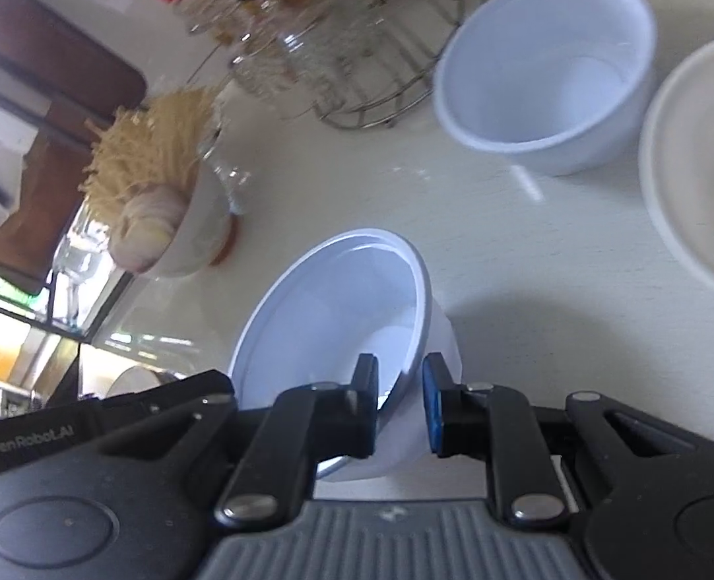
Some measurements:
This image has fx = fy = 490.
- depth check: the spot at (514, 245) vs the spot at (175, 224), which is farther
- the spot at (175, 224)
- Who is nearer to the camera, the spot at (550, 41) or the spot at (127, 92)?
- the spot at (550, 41)
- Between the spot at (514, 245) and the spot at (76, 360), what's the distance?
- roughly 68.8cm
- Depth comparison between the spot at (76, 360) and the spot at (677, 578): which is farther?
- the spot at (76, 360)
